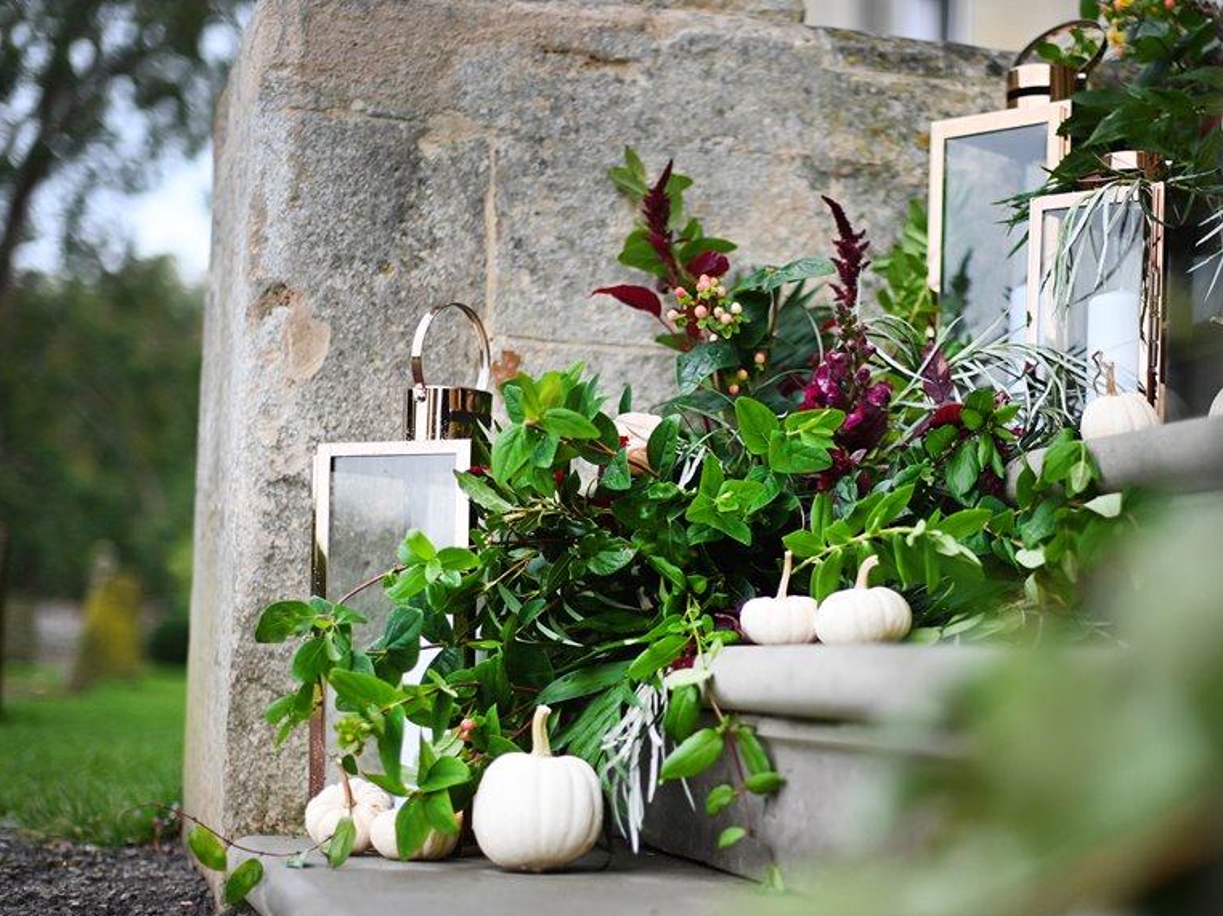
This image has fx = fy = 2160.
The width across the small white pumpkin at (536, 806) works out to 0.1m.
Side to side, the width of the floral arrangement at (700, 530) is about 0.7m.
Measured from the camera, the lantern metal frame at (392, 531) is 1.8m away.
